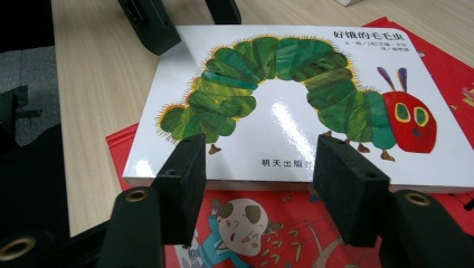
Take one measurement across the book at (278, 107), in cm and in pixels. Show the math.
Actual span ≈ 17.9 cm
Edge pixels: (145, 106), (448, 109)
Span in the image = √((448 − 145)² + (109 − 106)²) = 303 px
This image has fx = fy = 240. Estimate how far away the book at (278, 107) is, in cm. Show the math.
Depth = focal length × actual span ÷ span in the image = 240 × 17.9 ÷ 303 = 14.2 cm
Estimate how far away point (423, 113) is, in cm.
14.1
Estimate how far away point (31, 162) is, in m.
0.243
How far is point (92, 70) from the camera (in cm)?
20.3
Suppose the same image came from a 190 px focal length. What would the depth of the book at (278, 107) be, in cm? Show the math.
Depth = focal length × actual span ÷ span in the image = 190 × 17.9 ÷ 303 = 11.2 cm
